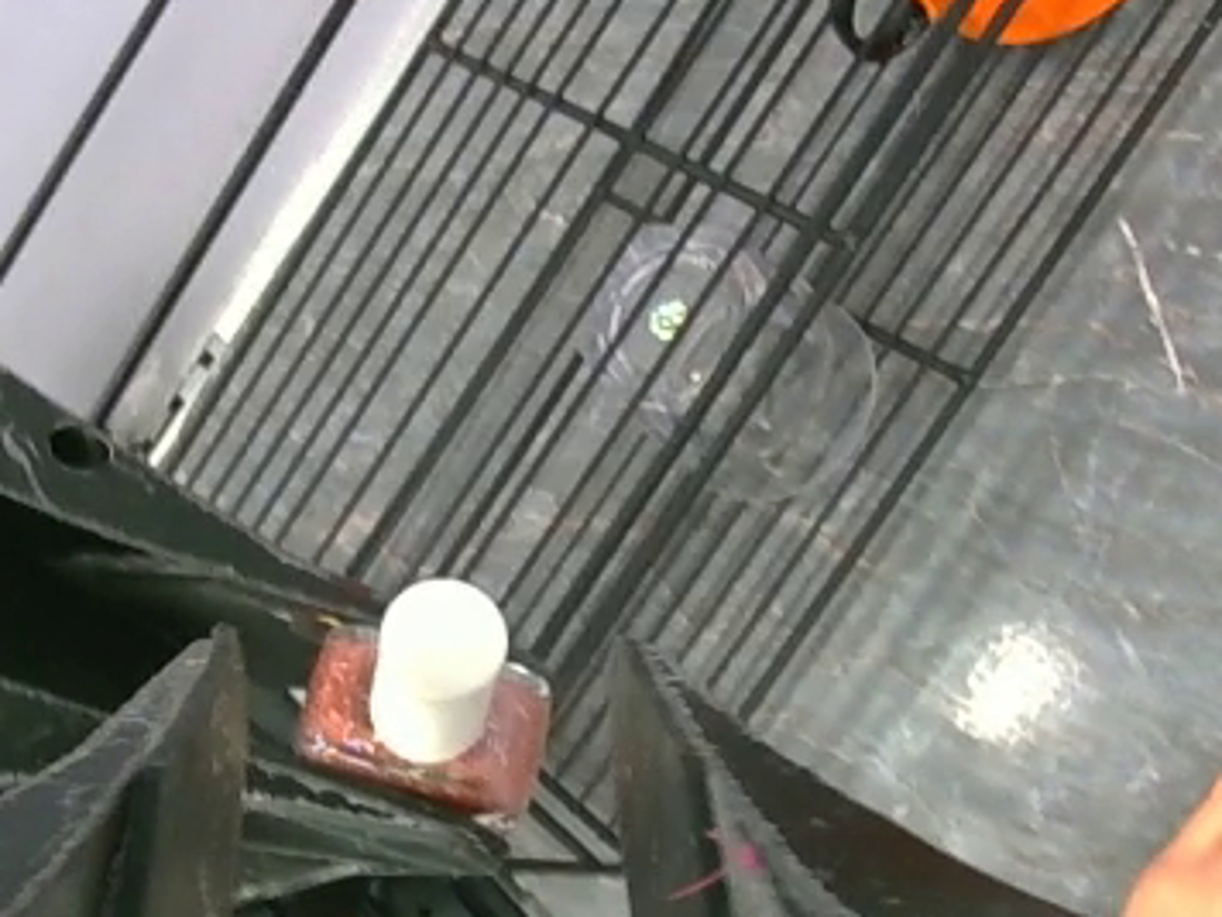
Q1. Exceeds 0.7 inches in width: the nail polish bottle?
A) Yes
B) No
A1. A

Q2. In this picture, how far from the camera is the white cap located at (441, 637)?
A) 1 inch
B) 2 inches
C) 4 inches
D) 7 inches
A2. D

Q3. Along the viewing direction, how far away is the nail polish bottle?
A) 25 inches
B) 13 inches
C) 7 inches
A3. C

